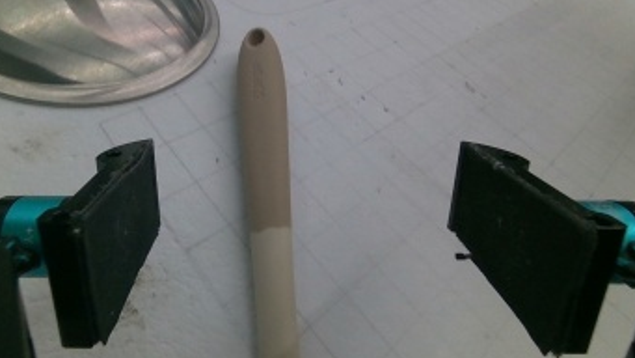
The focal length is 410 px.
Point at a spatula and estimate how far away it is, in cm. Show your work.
Position in the image: (269, 202)
Edge pixels: (245, 200), (290, 197)
Span in pixels = √((290 − 245)² + (200 − 197)²) = 45 px
True span ≈ 1.8 cm
Distance from the camera = focal length × true span ÷ span in pixels = 410 × 1.8 ÷ 45 = 16.4 cm
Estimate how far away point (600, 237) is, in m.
0.06
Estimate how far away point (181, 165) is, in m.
0.17
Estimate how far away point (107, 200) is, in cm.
7.4
